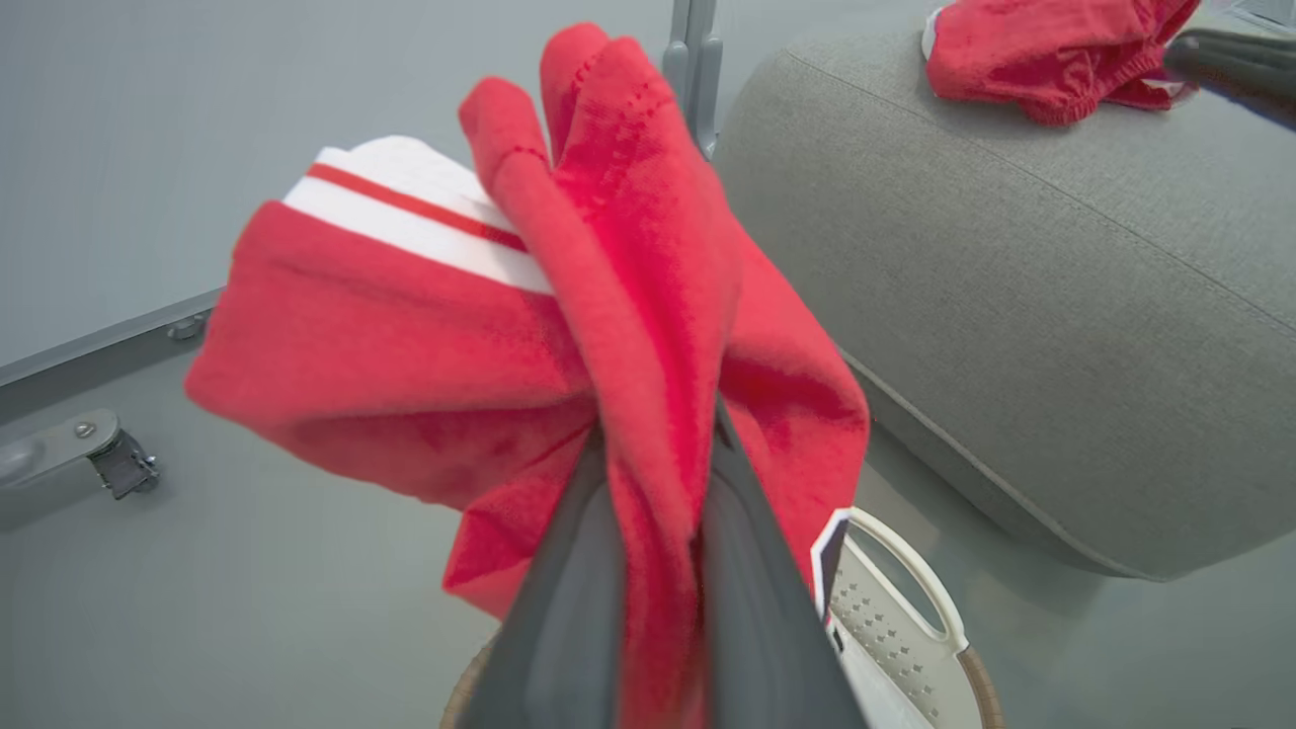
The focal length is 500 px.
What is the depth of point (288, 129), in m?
0.461
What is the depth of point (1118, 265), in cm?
31.1
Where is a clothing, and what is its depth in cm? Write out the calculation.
Location: (1046, 54)
Edges: (927, 62), (1160, 62)
Size in pixels = 1160 - 927 = 233 px
Actual size ~ 15.8 cm
Depth = focal length * actual size / size in pixels = 500 * 15.8 / 233 = 33.9 cm
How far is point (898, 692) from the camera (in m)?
0.339
